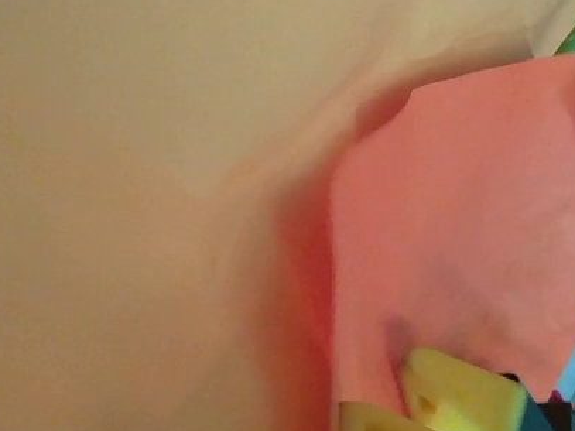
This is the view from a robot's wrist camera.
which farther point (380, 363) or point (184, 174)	point (380, 363)
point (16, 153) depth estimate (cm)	9.1
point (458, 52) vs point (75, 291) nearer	point (75, 291)
